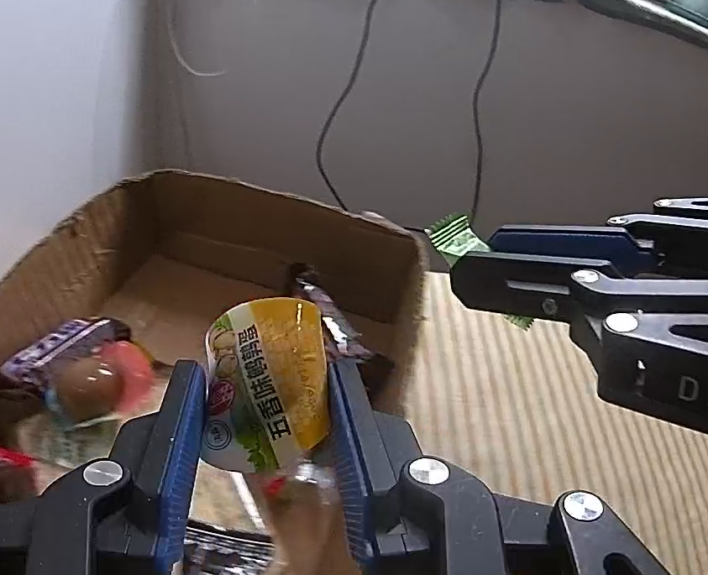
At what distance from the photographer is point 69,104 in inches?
13.41

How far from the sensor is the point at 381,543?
0.08 m

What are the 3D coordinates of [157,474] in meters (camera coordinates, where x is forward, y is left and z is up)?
(0.081, 0.033, -0.033)

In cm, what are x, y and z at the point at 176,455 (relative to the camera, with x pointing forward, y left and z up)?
(9.0, 3.2, -3.2)

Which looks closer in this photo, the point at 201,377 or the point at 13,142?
the point at 201,377

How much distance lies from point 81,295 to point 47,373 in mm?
70

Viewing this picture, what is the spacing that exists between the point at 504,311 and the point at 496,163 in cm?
51.5

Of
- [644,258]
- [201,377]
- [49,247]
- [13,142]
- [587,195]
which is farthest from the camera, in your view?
[587,195]

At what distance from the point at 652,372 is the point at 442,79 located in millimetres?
517

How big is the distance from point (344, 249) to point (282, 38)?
1.132ft

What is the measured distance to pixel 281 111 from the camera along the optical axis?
1.822 ft

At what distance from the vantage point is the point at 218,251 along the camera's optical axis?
293 millimetres

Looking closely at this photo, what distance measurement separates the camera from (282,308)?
123 mm

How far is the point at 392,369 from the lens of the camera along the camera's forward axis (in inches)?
8.55

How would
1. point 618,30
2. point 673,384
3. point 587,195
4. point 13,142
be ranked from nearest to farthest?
1. point 673,384
2. point 13,142
3. point 618,30
4. point 587,195

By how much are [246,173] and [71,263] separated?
0.40 m

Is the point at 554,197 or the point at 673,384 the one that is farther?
the point at 554,197

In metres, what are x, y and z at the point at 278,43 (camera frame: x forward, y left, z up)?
(0.509, 0.075, 0.262)

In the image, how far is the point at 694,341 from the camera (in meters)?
0.09

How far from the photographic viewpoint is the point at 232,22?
491 millimetres

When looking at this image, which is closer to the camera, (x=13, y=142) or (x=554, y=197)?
(x=13, y=142)

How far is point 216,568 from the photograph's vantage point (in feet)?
0.43

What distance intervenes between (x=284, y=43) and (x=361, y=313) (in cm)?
35.8
